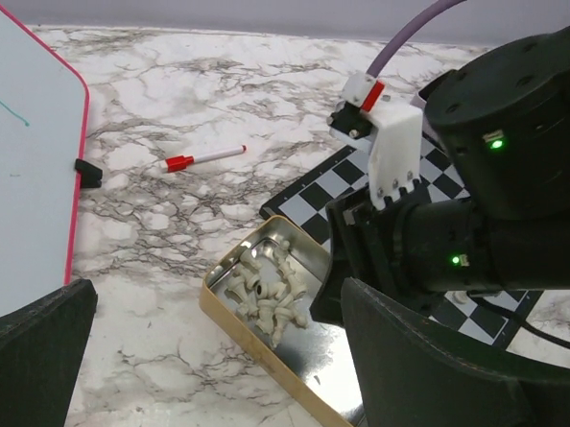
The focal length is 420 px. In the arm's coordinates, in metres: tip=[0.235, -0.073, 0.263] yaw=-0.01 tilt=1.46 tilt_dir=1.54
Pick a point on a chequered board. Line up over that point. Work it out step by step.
Chequered board: at (339, 177)
Where the gripper would land: (183, 417)
Gap right in the picture ≈ 0.171 m
Gap up in the picture ≈ 0.272 m
Picture right, in the arm's axes = (cos(yaw), sin(yaw)) = (cos(-0.01), sin(-0.01)) = (1.000, -0.010)
Picture up, in the arm's axes = (-sin(yaw), cos(yaw)) = (0.010, 1.000)
Move = gap right × picture right + gap up × picture up = 0.171 × (1.000, -0.010) + 0.272 × (0.010, 1.000) = (0.174, 0.270) m
Goal = tip + move = (0.235, -0.073) + (0.174, 0.270) = (0.409, 0.197) m
Length of the move = √(0.174² + 0.270²) = 0.321 m
Lined up already (within 0.02 m)? 0.321 ≥ 0.02, so no
